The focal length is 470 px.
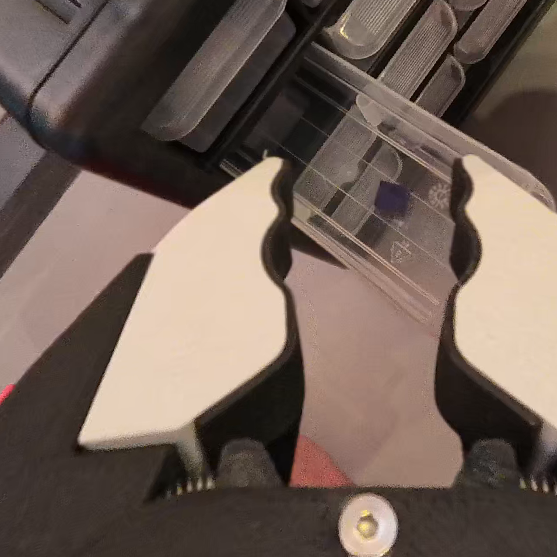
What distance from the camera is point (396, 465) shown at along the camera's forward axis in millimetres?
275

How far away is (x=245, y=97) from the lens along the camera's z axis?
0.499 feet

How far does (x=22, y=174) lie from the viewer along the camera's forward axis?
1.460 ft

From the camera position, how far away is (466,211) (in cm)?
9.5

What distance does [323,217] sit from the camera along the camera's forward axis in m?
0.189

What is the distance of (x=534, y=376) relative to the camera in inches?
2.57

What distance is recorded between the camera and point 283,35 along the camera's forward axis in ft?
0.470

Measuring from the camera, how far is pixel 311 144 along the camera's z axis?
18.1 centimetres
